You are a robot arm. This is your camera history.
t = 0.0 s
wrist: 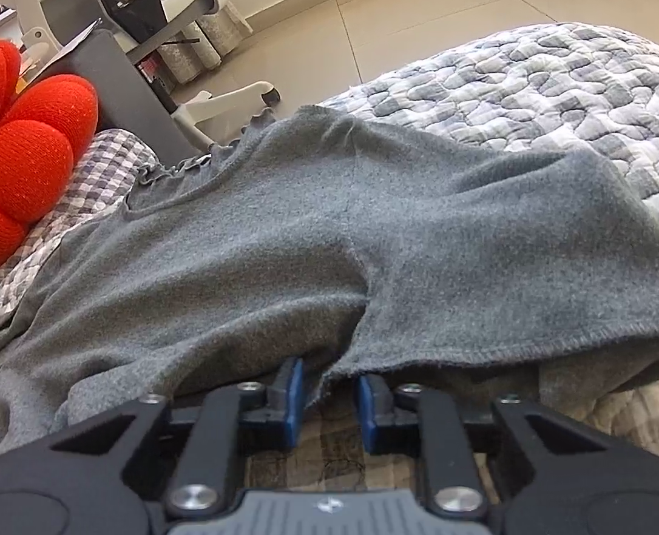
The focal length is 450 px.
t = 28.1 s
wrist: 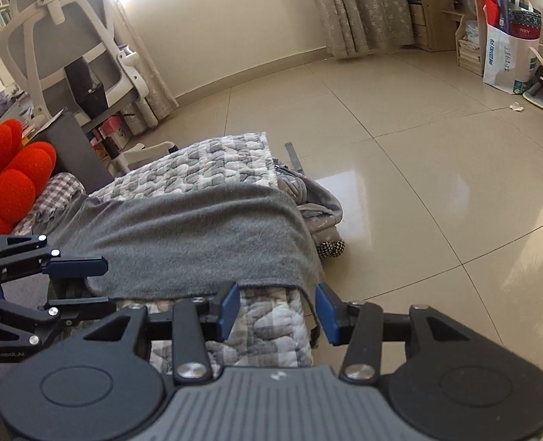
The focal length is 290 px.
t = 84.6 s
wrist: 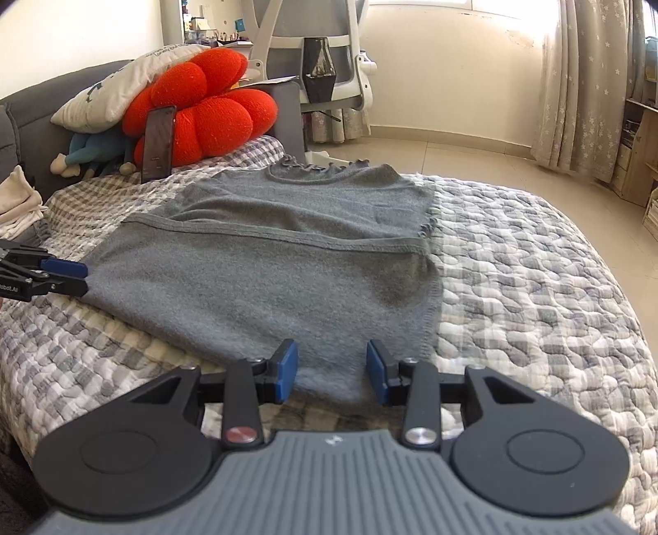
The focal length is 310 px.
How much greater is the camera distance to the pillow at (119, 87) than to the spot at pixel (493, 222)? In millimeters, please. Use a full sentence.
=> The extra depth of the pillow at (119, 87) over the spot at pixel (493, 222) is 192 mm.
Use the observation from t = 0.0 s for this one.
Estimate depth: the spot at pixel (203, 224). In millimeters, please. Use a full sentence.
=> The depth at the spot at pixel (203, 224) is 284 mm.
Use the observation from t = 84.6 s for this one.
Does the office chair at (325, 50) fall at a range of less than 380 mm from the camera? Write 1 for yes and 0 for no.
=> 0
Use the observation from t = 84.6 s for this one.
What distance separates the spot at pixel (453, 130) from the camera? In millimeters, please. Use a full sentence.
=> Along the camera's viewing axis, the spot at pixel (453, 130) is 1922 mm out.
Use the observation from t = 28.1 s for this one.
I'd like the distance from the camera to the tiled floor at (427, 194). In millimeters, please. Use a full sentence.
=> Looking through the camera, the tiled floor at (427, 194) is about 714 mm away.
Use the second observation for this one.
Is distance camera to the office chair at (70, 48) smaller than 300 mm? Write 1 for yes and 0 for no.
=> 0
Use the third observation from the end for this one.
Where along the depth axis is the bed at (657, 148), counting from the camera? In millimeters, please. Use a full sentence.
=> The distance from the camera to the bed at (657, 148) is 173 mm.
